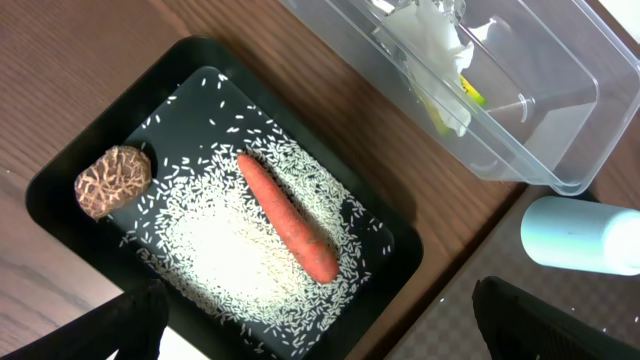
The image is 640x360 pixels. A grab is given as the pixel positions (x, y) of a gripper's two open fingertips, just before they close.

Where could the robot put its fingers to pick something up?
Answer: [[262, 234], [304, 202]]

